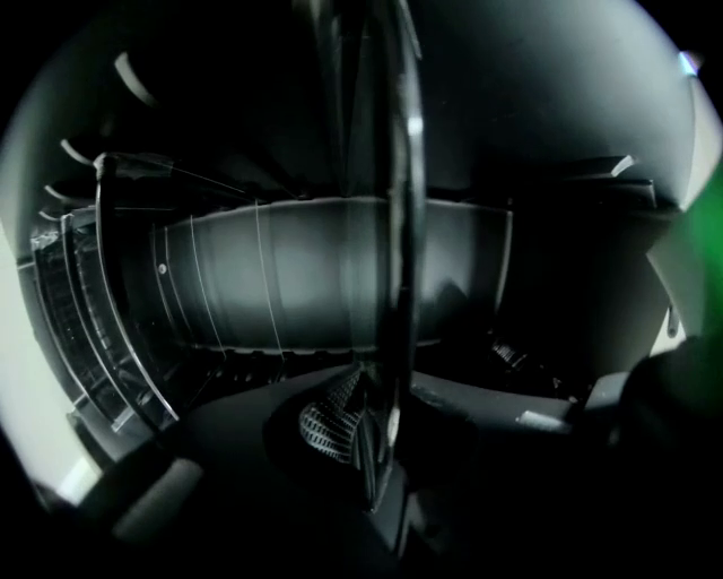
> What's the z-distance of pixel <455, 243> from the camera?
~10.6 inches
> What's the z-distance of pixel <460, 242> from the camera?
~10.6 inches
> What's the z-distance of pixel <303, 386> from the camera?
~3.1 inches
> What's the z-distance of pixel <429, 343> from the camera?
~12.3 inches
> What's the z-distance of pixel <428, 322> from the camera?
~12.1 inches
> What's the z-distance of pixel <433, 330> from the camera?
~12.2 inches
